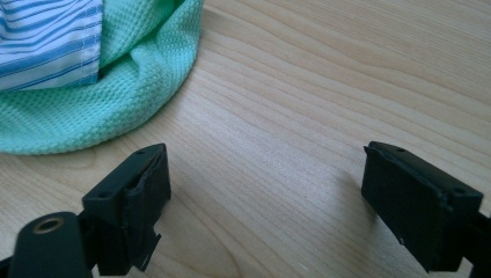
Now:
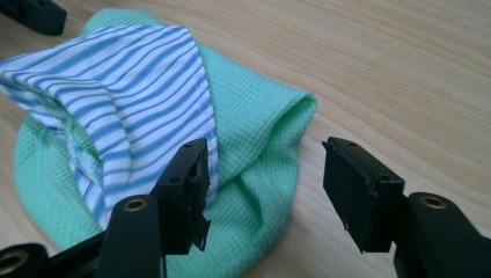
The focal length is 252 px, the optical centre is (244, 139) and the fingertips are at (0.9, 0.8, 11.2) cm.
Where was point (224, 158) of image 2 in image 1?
[111, 35]
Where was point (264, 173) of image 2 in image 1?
[158, 53]
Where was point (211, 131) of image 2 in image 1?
[96, 8]
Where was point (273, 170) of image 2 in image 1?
[169, 53]
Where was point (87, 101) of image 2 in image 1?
out of view
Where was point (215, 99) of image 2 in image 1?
out of view
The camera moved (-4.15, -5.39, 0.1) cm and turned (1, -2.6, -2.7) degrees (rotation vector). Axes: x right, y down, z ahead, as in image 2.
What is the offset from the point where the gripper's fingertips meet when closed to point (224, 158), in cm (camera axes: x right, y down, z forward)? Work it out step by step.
Match in image 1: (111, 35)
Lens distortion: small
Corrected for the turn = (111, 35) rotated by (-1, 2.6, 2.7) degrees = (131, 37)
Shift in y = 37 - 158 = -121 px
Pixels from centre = 37 - 139 = -102 px
Depth = (focal length × move down - pixels from centre × move ahead) / shift = (252 × (-5.39) - (-102) × 0.1) / (-121) = (-1358.28 - (-10.2)) / (-121) = -1348.08 / (-121) = 11.1 cm
Right of the camera = (x - centre x) × depth / focal length = (224 - 244) × 11.1 / 252 = -0.9 cm
Down from the camera = (y - centre y) × depth / focal length = (158 - 139) × 11.1 / 252 = 0.8 cm
Offset = (right, down, depth) - fingertips = (-0.9, 0.8, 11.1) - (0.9, 0.8, 11.2) = (-1.8, 0.0, -0.1) cm
Is that point where the fingertips would close? yes
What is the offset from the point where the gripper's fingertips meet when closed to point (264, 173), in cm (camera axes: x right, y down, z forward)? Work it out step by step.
Match in image 1: (158, 53)
Lens distortion: small
Corrected for the turn = (158, 53) rotated by (-1, 2.6, 2.7) degrees = (175, 55)
Shift in y = 55 - 173 = -118 px
Pixels from centre = 55 - 139 = -84 px
Depth = (focal length × move down - pixels from centre × move ahead) / shift = (252 × (-5.39) - (-84) × 0.1) / (-118) = (-1358.28 - (-8.4)) / (-118) = -1349.88 / (-118) = 11.4 cm
Right of the camera = (x - centre x) × depth / focal length = (264 - 244) × 11.4 / 252 = 0.9 cm
Down from the camera = (y - centre y) × depth / focal length = (173 - 139) × 11.4 / 252 = 1.5 cm
Offset = (right, down, depth) - fingertips = (0.9, 1.5, 11.4) - (0.9, 0.8, 11.2) = (0.0, 0.7, 0.2) cm
Is that point where the fingertips would close? yes
